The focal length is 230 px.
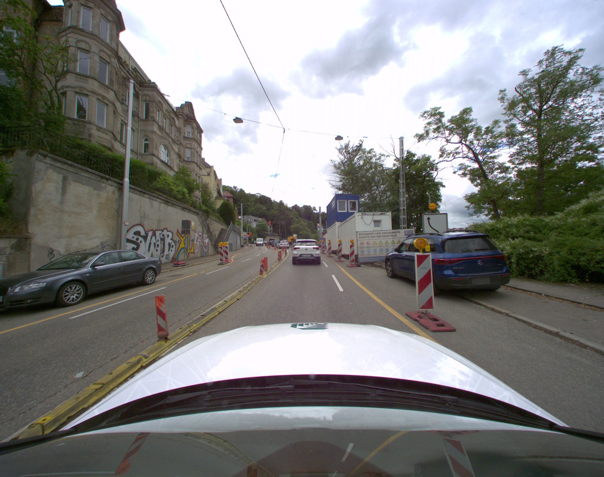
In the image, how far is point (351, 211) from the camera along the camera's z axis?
22.8 metres

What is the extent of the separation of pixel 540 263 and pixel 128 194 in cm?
1763

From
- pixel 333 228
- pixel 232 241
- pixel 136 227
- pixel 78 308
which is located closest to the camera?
pixel 78 308

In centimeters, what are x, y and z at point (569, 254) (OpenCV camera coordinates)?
(749, 48, 642)

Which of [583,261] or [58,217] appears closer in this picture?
[583,261]

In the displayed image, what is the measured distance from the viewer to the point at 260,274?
947 centimetres

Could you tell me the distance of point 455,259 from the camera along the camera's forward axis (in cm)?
548

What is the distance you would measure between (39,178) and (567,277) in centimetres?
1699

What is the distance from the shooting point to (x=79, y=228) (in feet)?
31.2

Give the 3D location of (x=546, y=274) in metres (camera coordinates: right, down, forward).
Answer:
(6.92, 1.06, 6.51)

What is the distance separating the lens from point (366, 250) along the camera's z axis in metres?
13.1

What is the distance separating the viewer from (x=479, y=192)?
45.1 feet

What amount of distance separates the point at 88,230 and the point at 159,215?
4.91 metres

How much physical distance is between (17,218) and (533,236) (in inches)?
731

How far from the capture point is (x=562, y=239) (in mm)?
6506

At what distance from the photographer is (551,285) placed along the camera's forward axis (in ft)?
19.5

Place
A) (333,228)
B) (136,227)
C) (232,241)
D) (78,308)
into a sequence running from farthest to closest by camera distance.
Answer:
(232,241) → (333,228) → (136,227) → (78,308)

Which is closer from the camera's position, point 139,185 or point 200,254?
point 139,185

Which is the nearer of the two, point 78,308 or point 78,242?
point 78,308

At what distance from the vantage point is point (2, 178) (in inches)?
283

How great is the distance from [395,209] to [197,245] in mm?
17561

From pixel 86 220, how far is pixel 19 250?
98.0 inches

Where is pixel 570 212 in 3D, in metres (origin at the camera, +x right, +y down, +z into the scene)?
(9.94, -0.90, 8.51)
